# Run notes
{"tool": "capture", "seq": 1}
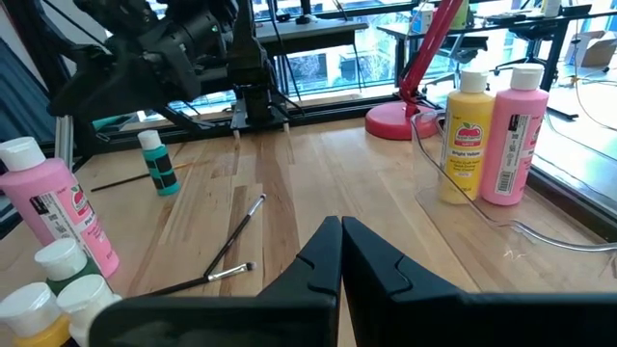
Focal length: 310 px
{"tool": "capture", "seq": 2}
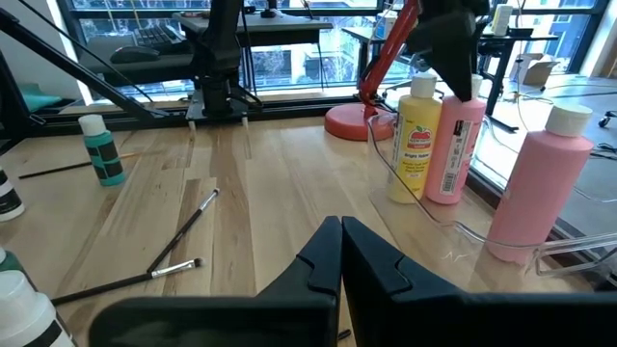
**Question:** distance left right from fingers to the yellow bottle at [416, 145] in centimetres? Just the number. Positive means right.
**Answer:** 11.0

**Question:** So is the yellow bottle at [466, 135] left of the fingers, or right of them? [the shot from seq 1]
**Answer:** right

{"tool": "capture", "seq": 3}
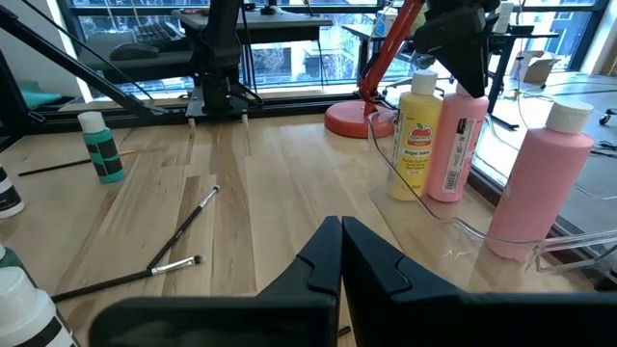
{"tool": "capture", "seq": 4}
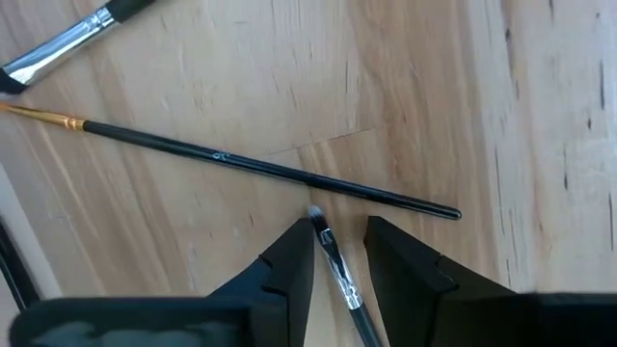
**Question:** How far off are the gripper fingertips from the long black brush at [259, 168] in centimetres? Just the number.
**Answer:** 3.6

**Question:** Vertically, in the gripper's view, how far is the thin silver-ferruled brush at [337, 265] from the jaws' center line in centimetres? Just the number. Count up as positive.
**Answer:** -1.3

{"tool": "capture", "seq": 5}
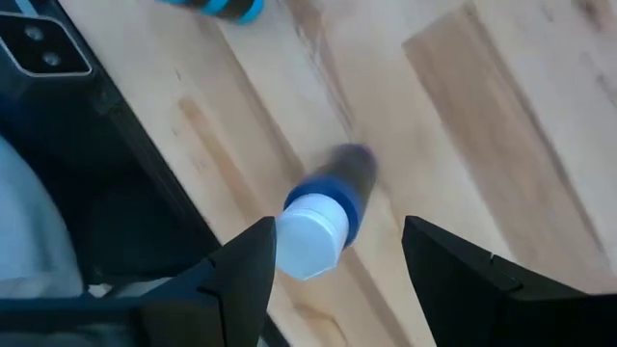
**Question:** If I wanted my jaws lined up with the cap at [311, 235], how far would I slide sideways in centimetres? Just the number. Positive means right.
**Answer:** -1.1

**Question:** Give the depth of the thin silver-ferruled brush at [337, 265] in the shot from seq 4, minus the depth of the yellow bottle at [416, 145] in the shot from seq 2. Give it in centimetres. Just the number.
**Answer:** -26.3

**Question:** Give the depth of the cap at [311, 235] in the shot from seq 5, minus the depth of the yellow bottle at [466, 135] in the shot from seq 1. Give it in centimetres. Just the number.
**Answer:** -24.5

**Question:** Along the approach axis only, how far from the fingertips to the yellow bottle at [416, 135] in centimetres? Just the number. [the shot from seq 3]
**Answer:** 26.7

